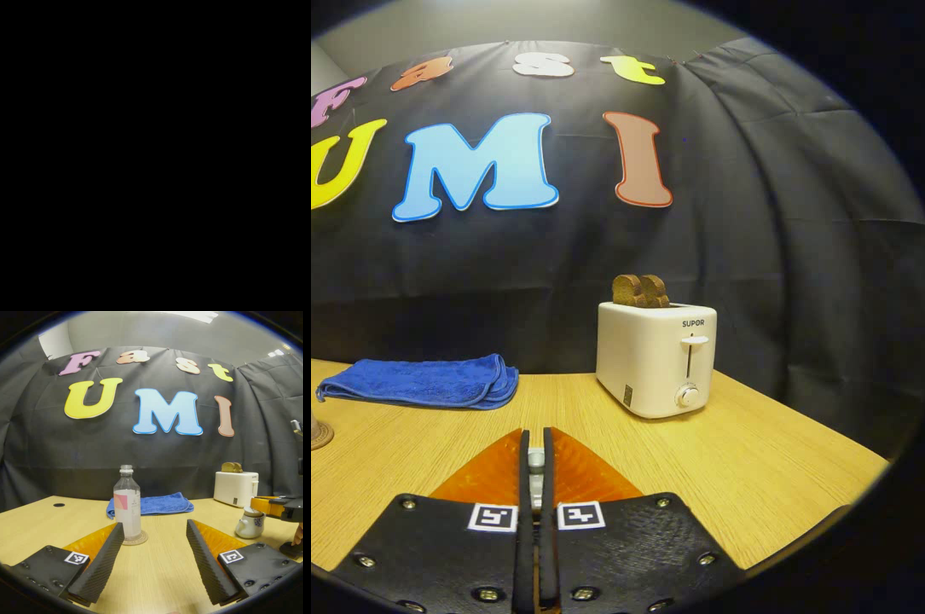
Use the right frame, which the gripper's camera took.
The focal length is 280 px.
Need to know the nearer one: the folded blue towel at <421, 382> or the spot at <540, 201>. the folded blue towel at <421, 382>
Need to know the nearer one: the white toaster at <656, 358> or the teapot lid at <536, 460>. the teapot lid
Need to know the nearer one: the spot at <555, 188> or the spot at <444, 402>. the spot at <444, 402>
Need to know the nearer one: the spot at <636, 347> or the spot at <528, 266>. the spot at <636, 347>
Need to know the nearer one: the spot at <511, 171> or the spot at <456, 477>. the spot at <456, 477>
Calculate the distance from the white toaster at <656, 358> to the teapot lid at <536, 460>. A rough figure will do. 234 millimetres
